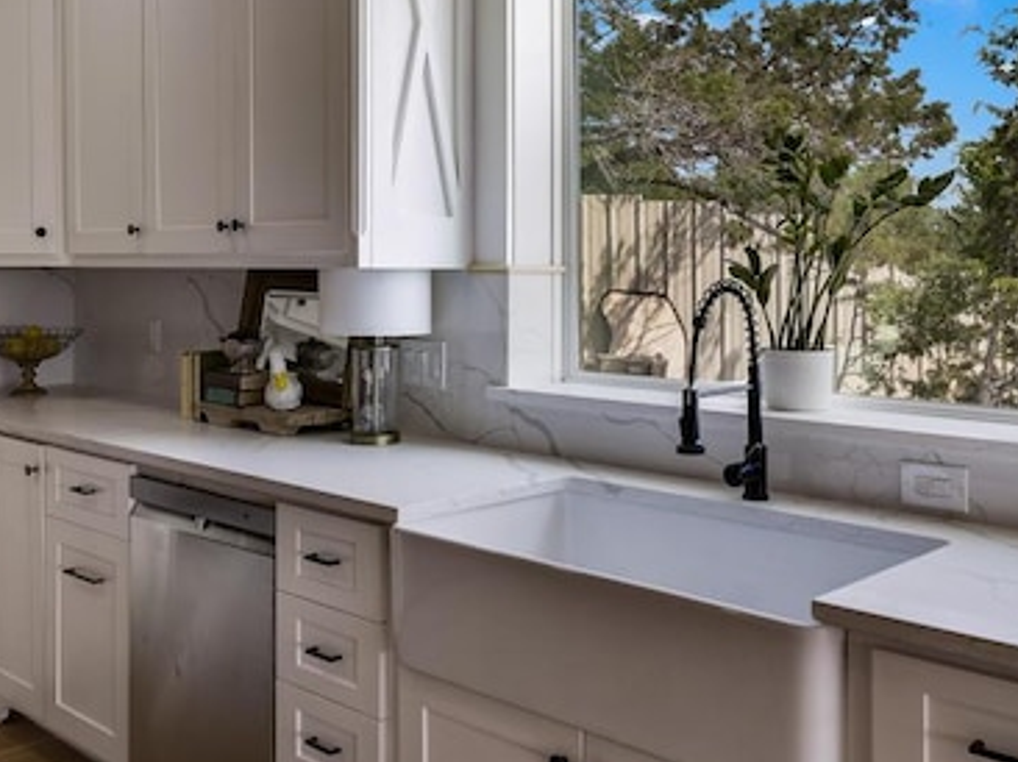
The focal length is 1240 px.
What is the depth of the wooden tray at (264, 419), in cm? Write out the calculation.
Opposite edges: (203, 419), (346, 420)
Real size ≈ 36.2 cm
Size in the image = √((346 - 203)² + (420 - 419)²) = 143 px
Distance = focal length · real size / size in the image = 1240 · 36.2 / 143 = 313.9 cm
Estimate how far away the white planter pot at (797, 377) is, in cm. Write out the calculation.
Opposite edges: (762, 380), (833, 380)
Real size ≈ 14.3 cm
Size in the image = 833 - 762 = 71 px
Distance = focal length · real size / size in the image = 1240 · 14.3 / 71 = 249.7 cm
